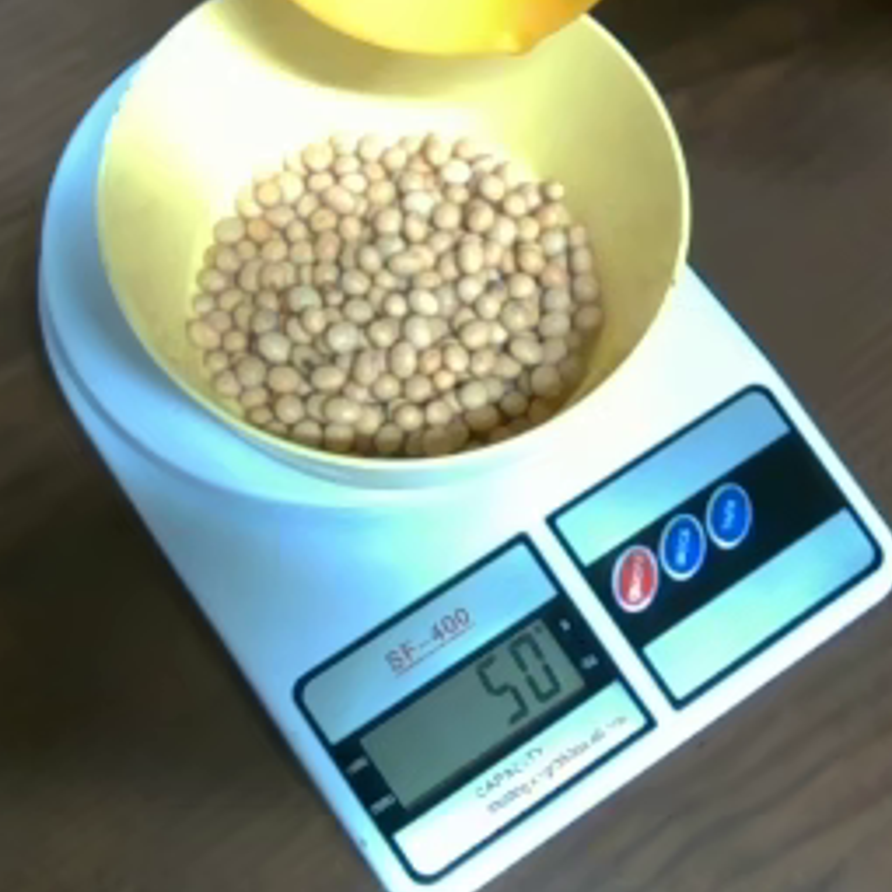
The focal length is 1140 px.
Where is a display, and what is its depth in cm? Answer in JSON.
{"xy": [487, 704], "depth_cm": 26.7}
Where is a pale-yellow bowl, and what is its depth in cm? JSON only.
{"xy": [257, 82], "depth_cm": 25.8}
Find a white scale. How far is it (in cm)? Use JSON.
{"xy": [505, 627], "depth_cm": 27.0}
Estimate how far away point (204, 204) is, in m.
0.265
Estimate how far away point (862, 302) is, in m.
0.320
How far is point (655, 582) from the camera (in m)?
0.276
